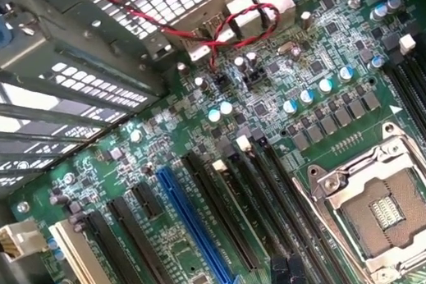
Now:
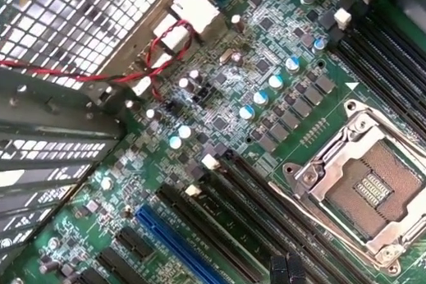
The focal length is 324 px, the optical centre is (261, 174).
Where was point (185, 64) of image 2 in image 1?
[244, 44]
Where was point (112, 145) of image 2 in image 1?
[152, 101]
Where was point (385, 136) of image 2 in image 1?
[412, 166]
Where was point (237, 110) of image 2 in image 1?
[281, 102]
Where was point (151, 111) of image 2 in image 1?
[200, 79]
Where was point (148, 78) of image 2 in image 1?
[207, 47]
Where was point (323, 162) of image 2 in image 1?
[348, 174]
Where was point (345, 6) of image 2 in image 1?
[411, 34]
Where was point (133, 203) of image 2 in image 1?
[156, 161]
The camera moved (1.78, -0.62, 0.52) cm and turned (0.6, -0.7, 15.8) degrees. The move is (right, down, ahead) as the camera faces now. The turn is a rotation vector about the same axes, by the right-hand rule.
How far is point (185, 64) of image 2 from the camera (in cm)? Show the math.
Same point in image 1: (244, 44)
Lens distortion: small
Without the rotation = (244, 44) rotated by (-0.6, 0.7, -15.8) degrees = (214, 57)
Disparity in x = 214 − 185 = 29 px
Pixels from centre = 214 − 261 = -47 px
Depth = (focal length × move right − pixels from centre × move ahead) ÷ disparity = (324 × 1.78 − (-47) × 0.52) ÷ 29 = (576.72 − (-24.44)) ÷ 29 = 601.16 ÷ 29 = 20.7 cm
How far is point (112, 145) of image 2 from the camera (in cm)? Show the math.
Same point in image 1: (152, 101)
Lens distortion: small
Without the rotation = (152, 101) rotated by (-0.6, 0.7, -15.8) degrees = (141, 136)
Disparity in x = 141 − 112 = 29 px
Pixels from centre = 141 − 261 = -120 px
Depth = (focal length × move right − pixels from centre × move ahead) ÷ disparity = (324 × 1.78 − (-120) × 0.52) ÷ 29 = (576.72 − (-62.4)) ÷ 29 = 639.12 ÷ 29 = 22.0 cm
